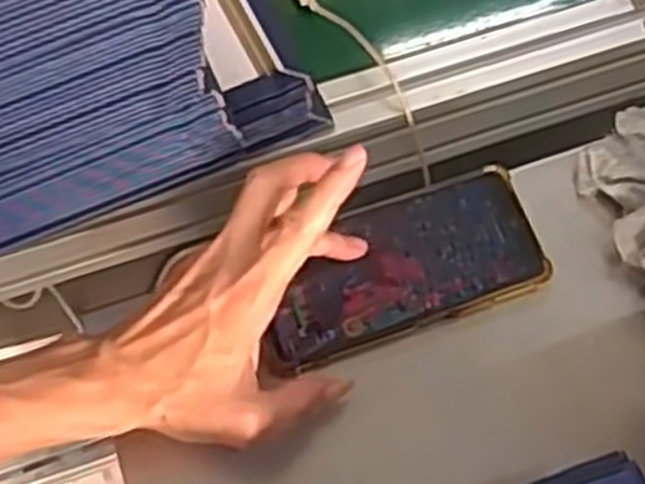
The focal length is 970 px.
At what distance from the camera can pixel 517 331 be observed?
552mm

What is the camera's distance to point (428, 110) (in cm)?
63.7

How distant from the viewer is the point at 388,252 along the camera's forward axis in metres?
0.551

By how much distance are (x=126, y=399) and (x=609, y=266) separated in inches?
11.24

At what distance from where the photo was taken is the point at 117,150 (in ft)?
1.645

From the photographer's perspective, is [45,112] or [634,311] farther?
[634,311]

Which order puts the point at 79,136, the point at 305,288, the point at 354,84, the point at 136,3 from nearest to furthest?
the point at 136,3, the point at 79,136, the point at 305,288, the point at 354,84

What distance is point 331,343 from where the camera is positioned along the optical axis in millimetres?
536

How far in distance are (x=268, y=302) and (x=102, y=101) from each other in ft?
0.410

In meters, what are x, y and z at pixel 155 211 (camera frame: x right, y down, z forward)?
(-0.108, -0.020, 0.636)

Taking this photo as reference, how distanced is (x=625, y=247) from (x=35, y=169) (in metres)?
0.322

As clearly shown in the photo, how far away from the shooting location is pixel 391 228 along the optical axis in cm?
55.6

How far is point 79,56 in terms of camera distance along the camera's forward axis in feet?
1.471

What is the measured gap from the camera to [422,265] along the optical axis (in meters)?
0.551

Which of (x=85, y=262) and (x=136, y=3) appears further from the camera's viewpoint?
(x=85, y=262)

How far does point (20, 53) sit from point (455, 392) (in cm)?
29.0

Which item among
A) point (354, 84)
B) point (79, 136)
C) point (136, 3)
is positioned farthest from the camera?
point (354, 84)

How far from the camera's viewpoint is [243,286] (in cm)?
47.3

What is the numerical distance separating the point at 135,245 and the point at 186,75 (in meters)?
0.211

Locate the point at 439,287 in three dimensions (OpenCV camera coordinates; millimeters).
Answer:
(66, 26, 542)

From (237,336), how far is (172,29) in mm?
148

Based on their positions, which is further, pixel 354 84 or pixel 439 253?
pixel 354 84

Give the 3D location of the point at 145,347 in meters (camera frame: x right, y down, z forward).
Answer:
(-0.086, 0.051, 0.477)
